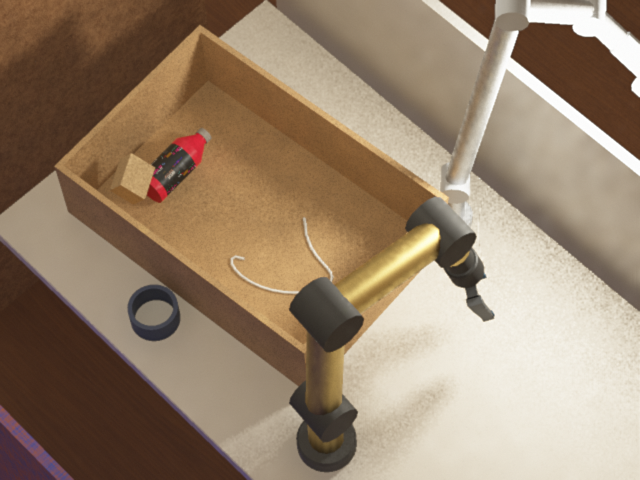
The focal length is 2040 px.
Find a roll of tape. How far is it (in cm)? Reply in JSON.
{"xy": [149, 296], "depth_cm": 375.6}
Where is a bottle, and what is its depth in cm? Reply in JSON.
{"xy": [176, 164], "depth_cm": 383.7}
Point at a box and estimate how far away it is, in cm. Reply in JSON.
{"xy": [132, 179], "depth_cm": 376.1}
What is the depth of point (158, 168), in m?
3.83
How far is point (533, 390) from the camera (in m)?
3.66
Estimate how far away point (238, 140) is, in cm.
393.0
